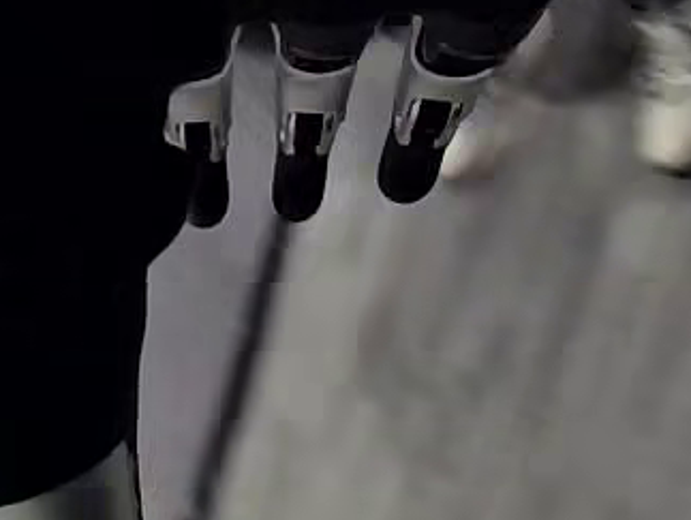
(1) How far are the surface at (623, 257) and the surface at (28, 518) from each other? No need to be exact.
Solution: 33 inches
(2) What's the 3D distance the surface at (63, 491) to the surface at (208, 114)? No need to be exact.
Solution: 4 inches
(3) Please compare the surface at (28, 518) and the surface at (632, 200) and say which is nearer to the camera.
Solution: the surface at (28, 518)
(4) How much farther away does the surface at (362, 501) sit than the surface at (623, 257)? No need to be exact.
Solution: 9 inches
(5) Tell me which of the surface at (480, 257) and the surface at (63, 491) sits nearer to the lens.
Solution: the surface at (63, 491)
